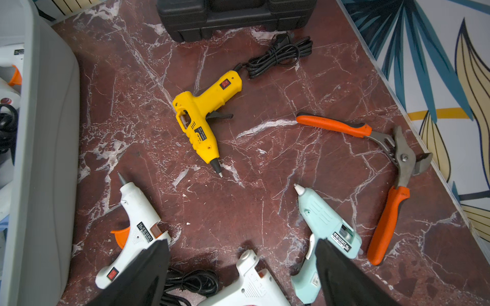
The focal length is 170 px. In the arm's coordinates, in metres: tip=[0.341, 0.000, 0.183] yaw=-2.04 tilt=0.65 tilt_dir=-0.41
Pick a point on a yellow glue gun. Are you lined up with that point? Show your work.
Yellow glue gun: pixel (194, 109)
Spot straight below the gripper: (246, 208)
Gap right in the image: about -0.078 m
Gap up in the image: about 0.139 m
Image right, in the arm's axes = (cos(yaw), sin(yaw)) = (cos(-2.04), sin(-2.04)) = (-0.452, -0.892)
Image up, in the arm's axes = (-sin(yaw), cos(yaw)) = (0.892, -0.452)
Move = gap right * image right + gap up * image up = -0.078 * (-0.452, -0.892) + 0.139 * (0.892, -0.452) = (0.159, 0.007) m
New position = tip + move = (0.341, 0.000) + (0.159, 0.007) = (0.500, 0.007) m
Distance to move = sqrt(0.159^2 + 0.007^2) = 0.159 m
Lined up (within 0.02 m)? 0.159 >= 0.02, so no
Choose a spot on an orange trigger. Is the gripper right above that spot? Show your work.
Orange trigger: pixel (121, 234)
Spot straight below the gripper: (246, 208)
Gap right in the image: about -0.183 m
Gap up in the image: about -0.035 m
Image right, in the arm's axes = (cos(yaw), sin(yaw)) = (cos(-2.04), sin(-2.04)) = (-0.452, -0.892)
Image up, in the arm's axes = (-sin(yaw), cos(yaw)) = (0.892, -0.452)
Move = gap right * image right + gap up * image up = -0.183 * (-0.452, -0.892) + (-0.035) * (0.892, -0.452) = (0.051, 0.179) m
New position = tip + move = (0.341, 0.000) + (0.051, 0.179) = (0.392, 0.179) m
Distance to move = sqrt(0.051^2 + 0.179^2) = 0.186 m
Lined up (within 0.02 m)? 0.186 >= 0.02, so no
